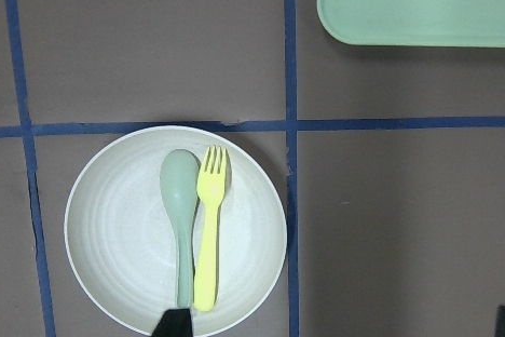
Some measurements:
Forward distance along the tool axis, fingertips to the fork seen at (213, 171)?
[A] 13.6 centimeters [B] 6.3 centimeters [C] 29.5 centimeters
[C] 29.5 centimeters
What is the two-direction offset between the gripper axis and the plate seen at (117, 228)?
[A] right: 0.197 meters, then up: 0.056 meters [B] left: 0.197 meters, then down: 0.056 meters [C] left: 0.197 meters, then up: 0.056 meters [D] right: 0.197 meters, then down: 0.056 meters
[B] left: 0.197 meters, then down: 0.056 meters
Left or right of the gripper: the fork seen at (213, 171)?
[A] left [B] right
[A] left
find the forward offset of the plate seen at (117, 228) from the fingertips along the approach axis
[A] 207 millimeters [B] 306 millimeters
[B] 306 millimeters
